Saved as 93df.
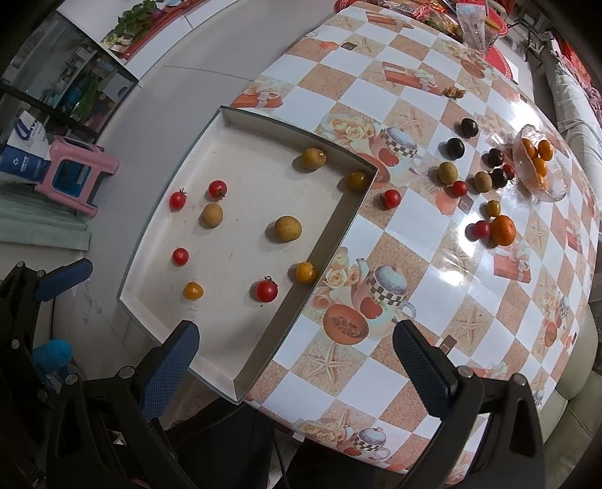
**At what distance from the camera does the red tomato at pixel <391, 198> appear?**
The red tomato at pixel <391, 198> appears at a camera distance of 22.6 centimetres.

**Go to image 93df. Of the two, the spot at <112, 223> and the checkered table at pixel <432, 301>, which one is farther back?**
Of the spot at <112, 223> and the checkered table at pixel <432, 301>, the one sitting further away is the spot at <112, 223>.

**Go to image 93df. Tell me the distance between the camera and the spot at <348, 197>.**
The distance from the camera to the spot at <348, 197> is 24.5 centimetres.

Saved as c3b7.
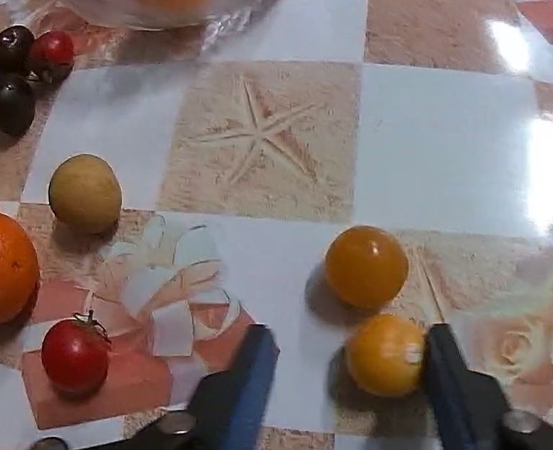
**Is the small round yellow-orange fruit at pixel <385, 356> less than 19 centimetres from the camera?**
yes

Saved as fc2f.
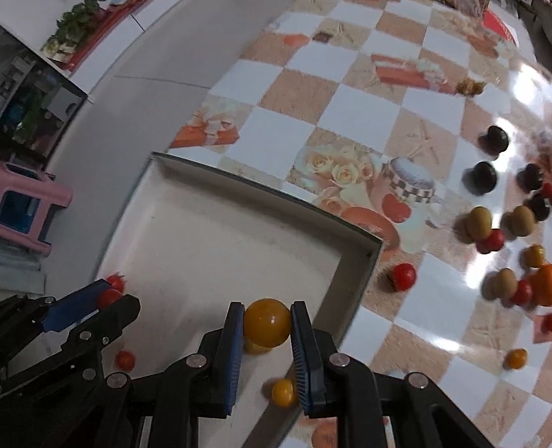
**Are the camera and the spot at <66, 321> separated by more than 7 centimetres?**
yes

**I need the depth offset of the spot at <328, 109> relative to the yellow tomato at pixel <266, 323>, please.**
The depth gap between the yellow tomato at pixel <266, 323> and the farther spot at <328, 109> is 13.4 centimetres.

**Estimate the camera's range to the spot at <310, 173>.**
The distance from the camera to the spot at <310, 173> comes out to 22.2 centimetres.

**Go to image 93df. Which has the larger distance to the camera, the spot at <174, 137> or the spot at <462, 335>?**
Between the spot at <174, 137> and the spot at <462, 335>, the more distant from the lens is the spot at <174, 137>.

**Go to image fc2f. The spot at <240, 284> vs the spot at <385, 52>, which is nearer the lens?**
The nearer to the camera, of the spot at <240, 284> and the spot at <385, 52>, is the spot at <240, 284>.

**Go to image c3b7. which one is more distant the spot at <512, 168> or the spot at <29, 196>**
Of the pair the spot at <512, 168> and the spot at <29, 196>, the one farther out is the spot at <29, 196>.

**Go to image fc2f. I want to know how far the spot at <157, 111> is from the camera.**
The range from the camera to the spot at <157, 111> is 104.4 centimetres.

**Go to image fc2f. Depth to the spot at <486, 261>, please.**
The distance from the camera to the spot at <486, 261> comes out to 17.4 centimetres.

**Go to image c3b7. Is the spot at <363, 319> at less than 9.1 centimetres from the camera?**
no

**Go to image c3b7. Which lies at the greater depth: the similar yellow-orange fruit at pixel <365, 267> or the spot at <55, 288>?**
Of the similar yellow-orange fruit at pixel <365, 267> and the spot at <55, 288>, the one farther from the camera is the spot at <55, 288>.

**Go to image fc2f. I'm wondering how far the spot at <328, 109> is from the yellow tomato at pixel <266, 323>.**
The distance from the yellow tomato at pixel <266, 323> to the spot at <328, 109> is 20.9 centimetres.

